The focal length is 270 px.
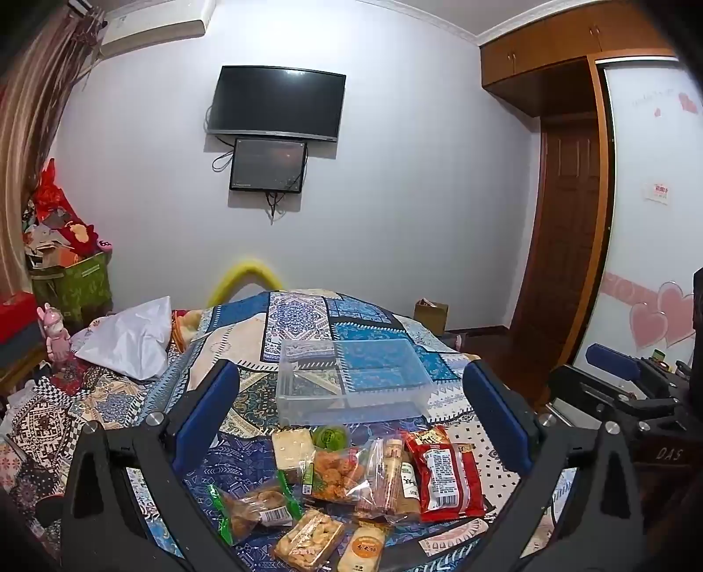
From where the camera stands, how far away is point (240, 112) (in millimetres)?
1127

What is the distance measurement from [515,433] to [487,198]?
2.07m

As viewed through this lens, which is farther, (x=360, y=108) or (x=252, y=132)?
(x=360, y=108)

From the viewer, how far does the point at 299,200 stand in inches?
56.71

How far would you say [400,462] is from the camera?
0.854ft

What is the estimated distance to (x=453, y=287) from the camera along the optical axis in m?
1.91

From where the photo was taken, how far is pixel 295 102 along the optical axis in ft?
3.90

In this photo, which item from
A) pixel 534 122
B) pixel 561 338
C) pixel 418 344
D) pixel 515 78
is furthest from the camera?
pixel 534 122

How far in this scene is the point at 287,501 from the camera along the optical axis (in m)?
0.23

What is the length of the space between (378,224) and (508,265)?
1.25 m

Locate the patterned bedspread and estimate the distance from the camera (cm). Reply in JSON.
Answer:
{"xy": [246, 467], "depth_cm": 29.7}

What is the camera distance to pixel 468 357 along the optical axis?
0.65 meters

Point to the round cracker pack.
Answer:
[363, 548]

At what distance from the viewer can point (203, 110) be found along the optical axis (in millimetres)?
1118

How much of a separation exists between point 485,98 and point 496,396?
2.26 m

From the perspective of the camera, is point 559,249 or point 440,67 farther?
point 559,249

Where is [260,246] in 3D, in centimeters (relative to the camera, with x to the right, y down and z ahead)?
(-51.6, -21.2, 145.8)

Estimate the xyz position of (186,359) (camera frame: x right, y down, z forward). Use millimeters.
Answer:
(-394, 178, 538)

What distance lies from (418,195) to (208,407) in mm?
1723
